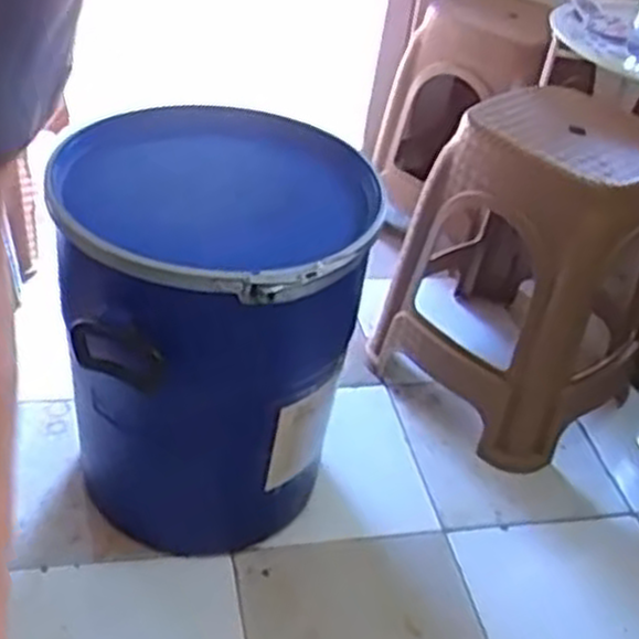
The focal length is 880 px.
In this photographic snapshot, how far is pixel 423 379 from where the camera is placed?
1.37 metres

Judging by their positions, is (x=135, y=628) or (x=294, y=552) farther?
(x=294, y=552)

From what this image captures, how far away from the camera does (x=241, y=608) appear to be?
106.1 cm

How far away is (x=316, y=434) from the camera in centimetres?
108.8

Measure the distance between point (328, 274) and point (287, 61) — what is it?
1.11m

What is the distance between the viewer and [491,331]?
156.4cm

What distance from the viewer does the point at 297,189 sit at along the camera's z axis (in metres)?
1.03

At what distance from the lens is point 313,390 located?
0.99 m

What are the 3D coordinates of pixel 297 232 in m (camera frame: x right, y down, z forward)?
(-0.026, -0.101, 1.012)

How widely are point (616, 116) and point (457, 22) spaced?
37.3 centimetres

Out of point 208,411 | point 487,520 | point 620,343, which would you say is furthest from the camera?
point 620,343

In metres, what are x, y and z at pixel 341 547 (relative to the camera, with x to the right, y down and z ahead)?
(0.029, 0.300, 1.154)

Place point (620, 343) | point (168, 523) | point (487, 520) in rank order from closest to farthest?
point (168, 523)
point (487, 520)
point (620, 343)

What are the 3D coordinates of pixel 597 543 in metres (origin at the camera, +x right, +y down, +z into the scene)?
(0.380, 0.306, 1.207)

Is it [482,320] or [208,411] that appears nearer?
[208,411]

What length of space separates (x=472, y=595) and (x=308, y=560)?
213 millimetres

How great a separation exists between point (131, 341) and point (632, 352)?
0.86 metres

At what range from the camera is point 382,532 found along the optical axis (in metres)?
1.19

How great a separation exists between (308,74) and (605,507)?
3.509ft

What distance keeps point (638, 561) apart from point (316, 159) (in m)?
0.69

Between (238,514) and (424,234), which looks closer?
(238,514)

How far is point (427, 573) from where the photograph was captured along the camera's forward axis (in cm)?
113.9

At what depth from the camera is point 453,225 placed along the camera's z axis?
1623 millimetres
